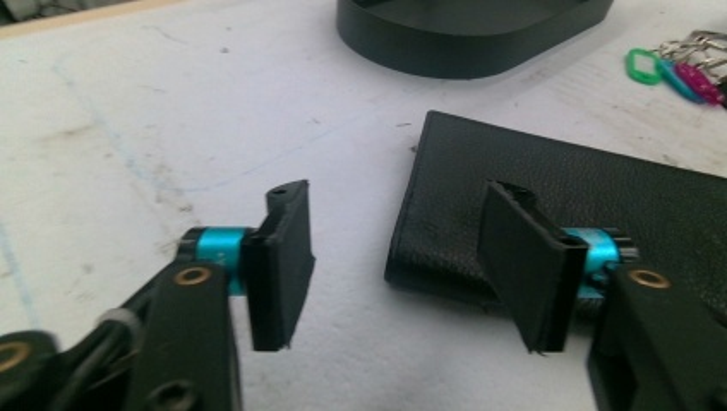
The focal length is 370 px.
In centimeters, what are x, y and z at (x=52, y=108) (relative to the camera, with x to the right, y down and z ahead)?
(-17.1, -5.3, 20.3)

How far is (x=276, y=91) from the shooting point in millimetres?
227

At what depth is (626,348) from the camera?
61 millimetres

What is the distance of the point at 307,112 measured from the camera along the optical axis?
0.707 ft

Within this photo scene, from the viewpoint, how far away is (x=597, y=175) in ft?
0.557

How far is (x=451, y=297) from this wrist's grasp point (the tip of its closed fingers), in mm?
40

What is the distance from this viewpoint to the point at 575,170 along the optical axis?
0.171m

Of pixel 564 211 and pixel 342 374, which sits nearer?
pixel 342 374

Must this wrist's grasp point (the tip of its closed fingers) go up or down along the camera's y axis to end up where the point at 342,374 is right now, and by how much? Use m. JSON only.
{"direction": "down", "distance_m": 0.048}

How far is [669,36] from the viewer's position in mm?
324

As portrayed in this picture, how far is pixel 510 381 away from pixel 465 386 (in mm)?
16

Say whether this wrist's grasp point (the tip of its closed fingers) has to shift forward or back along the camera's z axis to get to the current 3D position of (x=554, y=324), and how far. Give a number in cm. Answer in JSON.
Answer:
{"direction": "back", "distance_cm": 4.1}

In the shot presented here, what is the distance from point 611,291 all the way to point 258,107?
0.196 m

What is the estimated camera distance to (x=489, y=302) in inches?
5.18

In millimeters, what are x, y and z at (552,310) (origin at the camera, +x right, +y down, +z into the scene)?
(37, 21, 72)

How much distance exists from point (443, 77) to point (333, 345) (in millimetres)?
190

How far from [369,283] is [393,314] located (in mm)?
15

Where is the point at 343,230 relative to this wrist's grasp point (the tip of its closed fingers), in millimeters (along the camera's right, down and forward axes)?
(-18, 3, 48)

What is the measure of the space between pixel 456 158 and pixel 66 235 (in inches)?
6.63

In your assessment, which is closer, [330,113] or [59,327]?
[59,327]

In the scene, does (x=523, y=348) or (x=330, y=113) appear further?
(x=330, y=113)

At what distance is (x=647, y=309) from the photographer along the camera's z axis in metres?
0.060

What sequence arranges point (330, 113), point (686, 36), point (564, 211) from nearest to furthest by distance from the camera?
1. point (564, 211)
2. point (330, 113)
3. point (686, 36)

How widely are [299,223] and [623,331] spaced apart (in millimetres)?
69

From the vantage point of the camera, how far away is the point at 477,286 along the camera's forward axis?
129 mm

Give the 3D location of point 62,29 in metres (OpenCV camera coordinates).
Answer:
(-0.213, -0.124, 0.261)

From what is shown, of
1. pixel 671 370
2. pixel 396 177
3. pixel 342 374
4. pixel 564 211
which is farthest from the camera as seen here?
pixel 396 177
